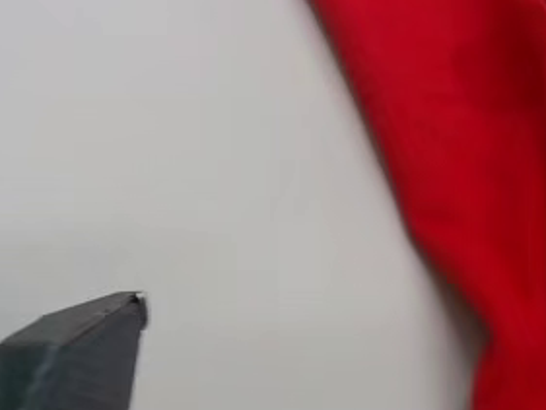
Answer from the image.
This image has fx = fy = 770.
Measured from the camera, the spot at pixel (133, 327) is 95 millimeters away.
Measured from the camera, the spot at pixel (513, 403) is 161 millimeters away.
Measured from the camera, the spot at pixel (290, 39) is 244 millimeters away.
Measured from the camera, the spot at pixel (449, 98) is 227 millimeters away.
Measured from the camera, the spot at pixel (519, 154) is 213 millimeters away.
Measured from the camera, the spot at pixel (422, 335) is 171 millimeters away.
